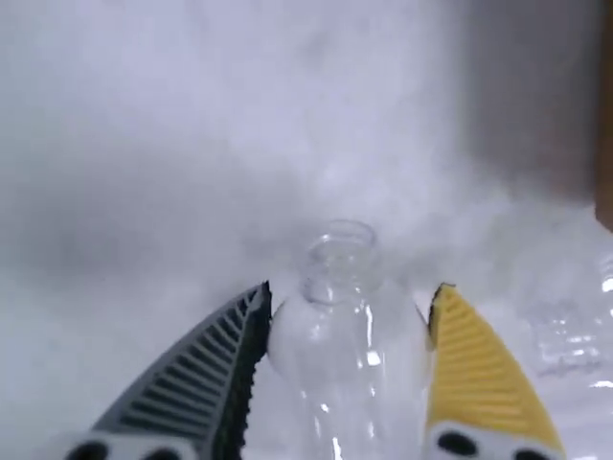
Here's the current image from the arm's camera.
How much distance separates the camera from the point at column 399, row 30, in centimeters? 10.1 centimeters
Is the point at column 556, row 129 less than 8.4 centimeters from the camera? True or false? false
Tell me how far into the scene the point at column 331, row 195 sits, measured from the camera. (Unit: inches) 4.7 inches
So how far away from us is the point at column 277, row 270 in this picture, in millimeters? 126 millimeters
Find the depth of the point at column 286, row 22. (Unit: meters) 0.101 meters
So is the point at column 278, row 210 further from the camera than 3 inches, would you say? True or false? true
